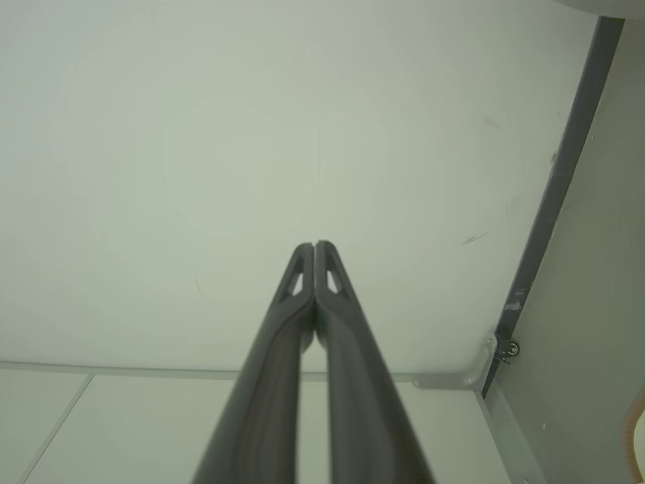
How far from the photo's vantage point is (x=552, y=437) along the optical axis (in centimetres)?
80.4

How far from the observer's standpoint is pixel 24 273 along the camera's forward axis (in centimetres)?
86.2

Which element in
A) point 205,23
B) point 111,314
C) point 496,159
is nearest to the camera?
point 205,23

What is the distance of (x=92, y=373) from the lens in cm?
102.2

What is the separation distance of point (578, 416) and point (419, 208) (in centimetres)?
58.3

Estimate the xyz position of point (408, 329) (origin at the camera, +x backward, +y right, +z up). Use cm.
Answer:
(-101.1, 26.2, -26.5)

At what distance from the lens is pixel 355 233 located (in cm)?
84.4

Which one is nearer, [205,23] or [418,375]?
[205,23]

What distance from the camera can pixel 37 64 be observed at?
624 mm

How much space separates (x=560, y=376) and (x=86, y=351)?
137.9 centimetres

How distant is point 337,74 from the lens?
26.29 inches

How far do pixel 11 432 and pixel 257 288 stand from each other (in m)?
0.81

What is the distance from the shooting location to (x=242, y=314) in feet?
3.14

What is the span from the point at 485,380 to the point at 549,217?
529 millimetres

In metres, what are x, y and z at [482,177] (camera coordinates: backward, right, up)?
(-0.779, 0.356, 0.143)

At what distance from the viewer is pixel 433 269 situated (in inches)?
35.52

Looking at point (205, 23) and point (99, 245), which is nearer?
point (205, 23)

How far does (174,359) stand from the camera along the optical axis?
1.04m

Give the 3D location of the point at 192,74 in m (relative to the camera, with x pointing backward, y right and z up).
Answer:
(-0.654, -0.253, 0.325)

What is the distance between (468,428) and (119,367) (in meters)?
1.13

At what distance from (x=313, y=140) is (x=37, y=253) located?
0.79m

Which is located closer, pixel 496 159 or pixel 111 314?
pixel 496 159

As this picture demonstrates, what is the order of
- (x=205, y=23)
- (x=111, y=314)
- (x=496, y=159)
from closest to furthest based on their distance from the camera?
(x=205, y=23)
(x=496, y=159)
(x=111, y=314)
